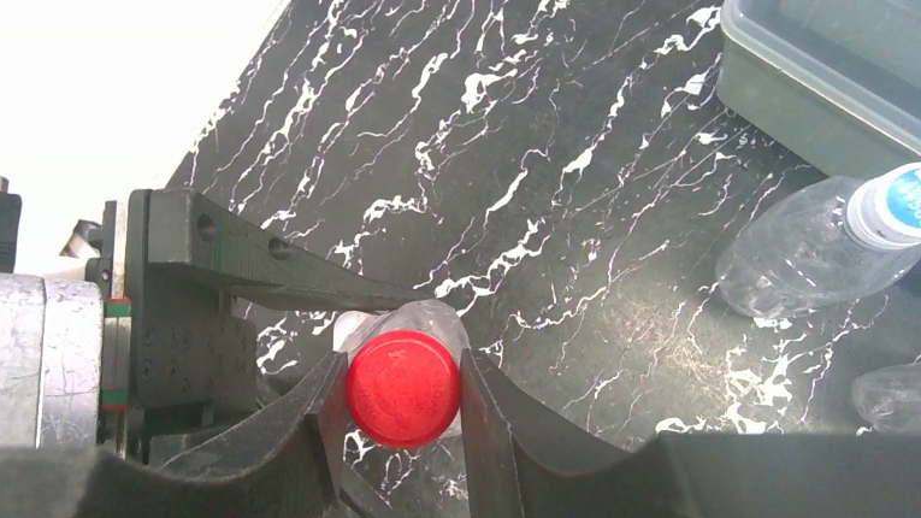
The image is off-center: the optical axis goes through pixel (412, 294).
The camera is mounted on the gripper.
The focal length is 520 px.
I'm trying to figure out where the plain bottle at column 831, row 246 is compared to the tips of the gripper fingers. Can you give me x, y, z in millimetres? The axes follow the camera: x right, y down, z forward.
[197, -41, 92]

Give the coordinates of the blue label relative to where the fingertips meet when the gripper is closed, in millimetres, camera axes x right, y down, z forward.
[190, -58, 51]

